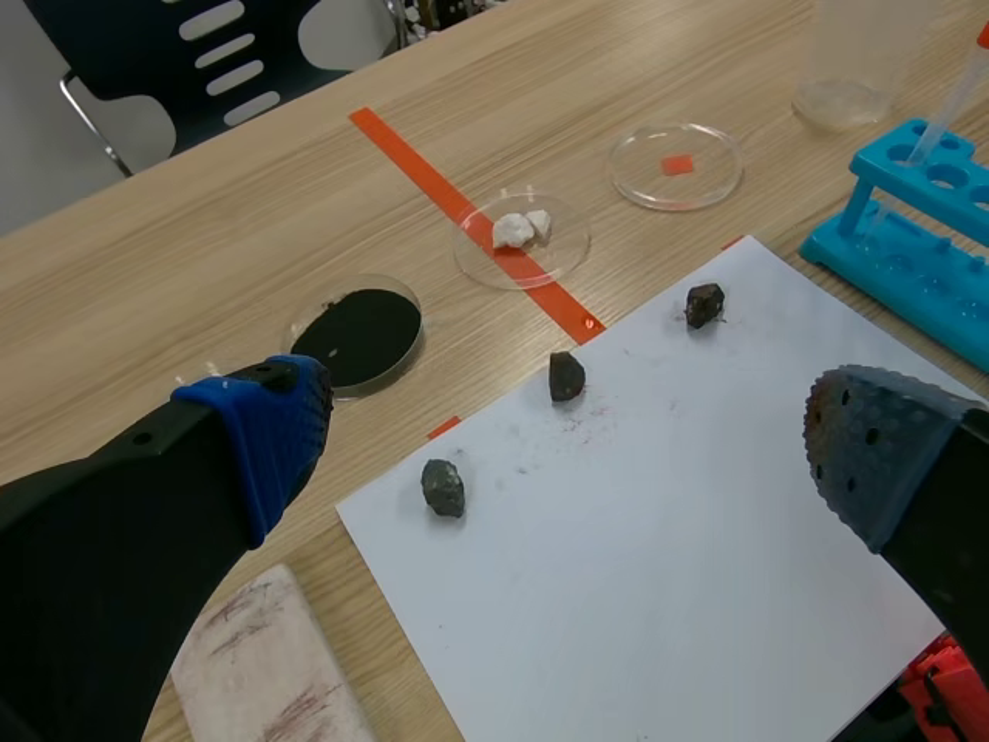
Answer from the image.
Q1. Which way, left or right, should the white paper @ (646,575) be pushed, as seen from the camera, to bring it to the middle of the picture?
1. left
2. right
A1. 1

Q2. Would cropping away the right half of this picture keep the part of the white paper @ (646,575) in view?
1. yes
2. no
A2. 2

